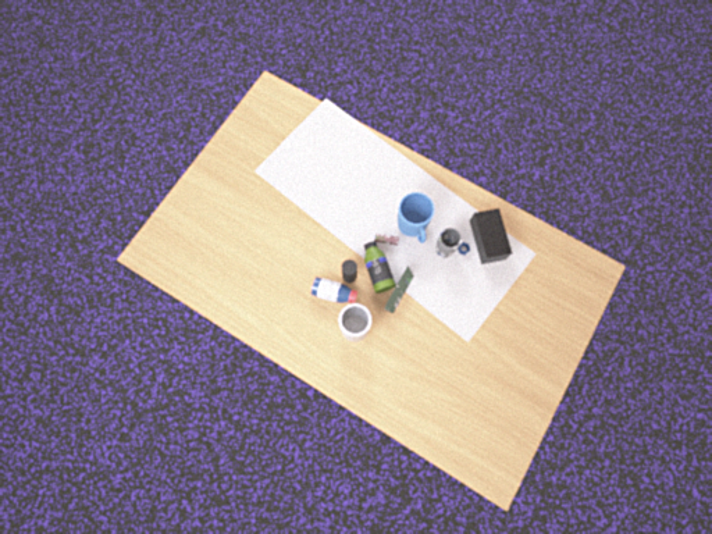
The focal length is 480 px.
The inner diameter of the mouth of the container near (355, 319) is 6 centimeters.
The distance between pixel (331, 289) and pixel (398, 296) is 15 centimeters.
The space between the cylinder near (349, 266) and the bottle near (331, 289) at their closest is 1 centimeter.
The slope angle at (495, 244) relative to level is 0°.
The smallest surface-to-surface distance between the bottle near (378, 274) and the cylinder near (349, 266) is 2 centimeters.
